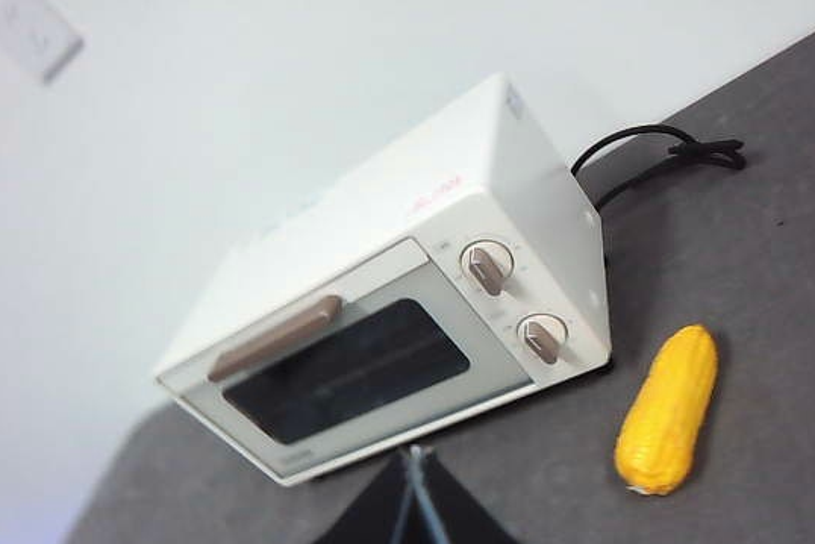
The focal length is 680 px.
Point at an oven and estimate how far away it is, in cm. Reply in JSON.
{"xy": [377, 306], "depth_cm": 51.5}
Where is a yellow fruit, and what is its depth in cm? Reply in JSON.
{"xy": [670, 411], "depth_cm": 43.9}
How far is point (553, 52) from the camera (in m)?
0.760
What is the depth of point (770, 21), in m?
0.715
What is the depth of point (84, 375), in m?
1.150
